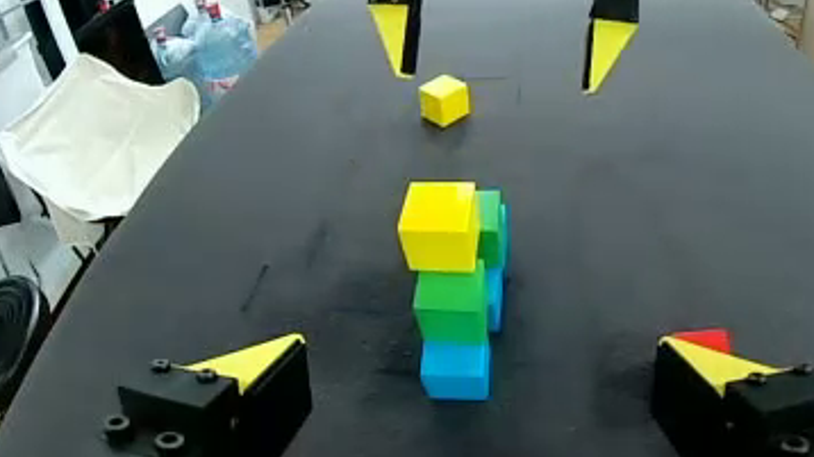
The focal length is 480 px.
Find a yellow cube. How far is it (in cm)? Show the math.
Pixel: (439, 210)
Edge pixels: (438, 183), (438, 271)
Size in pixels = 271 - 183 = 88 px
Actual size ≈ 4.0 cm
Distance from the camera = focal length * actual size / size in pixels = 480 * 4.0 / 88 = 21.8 cm
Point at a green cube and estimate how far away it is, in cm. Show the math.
Pixel: (449, 301)
Edge pixels: (414, 308), (485, 305)
Size in pixels = sqrt((485 - 414)^2 + (308 - 305)^2) = 71 px
Actual size ≈ 3.1 cm
Distance from the camera = focal length * actual size / size in pixels = 480 * 3.1 / 71 = 21.0 cm
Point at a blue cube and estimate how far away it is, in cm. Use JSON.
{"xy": [453, 369], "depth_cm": 21.0}
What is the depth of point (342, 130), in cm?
42.2
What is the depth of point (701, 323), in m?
0.245
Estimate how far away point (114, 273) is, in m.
0.300
